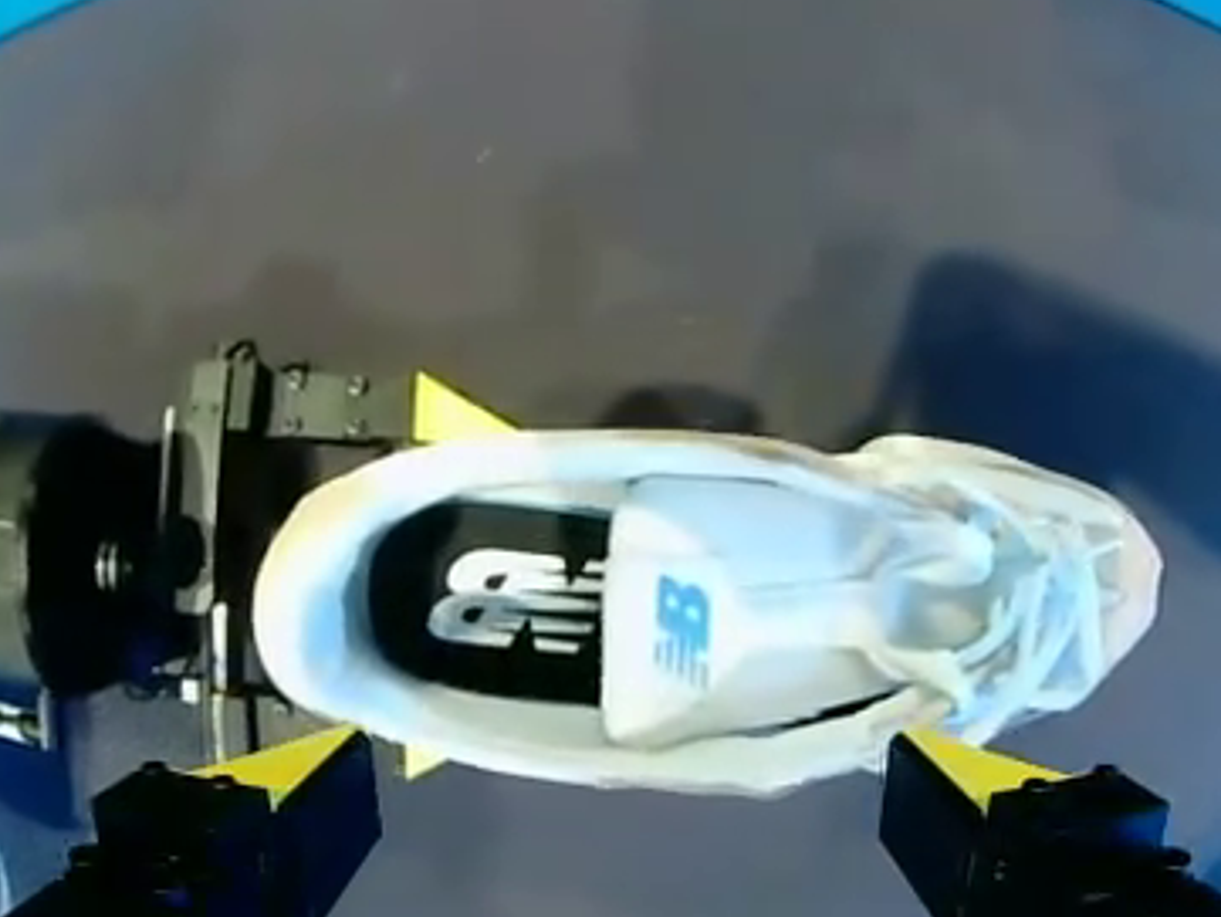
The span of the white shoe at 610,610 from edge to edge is 8 cm.
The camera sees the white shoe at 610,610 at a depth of 16 cm.
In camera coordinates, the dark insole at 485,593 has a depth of 21 cm.
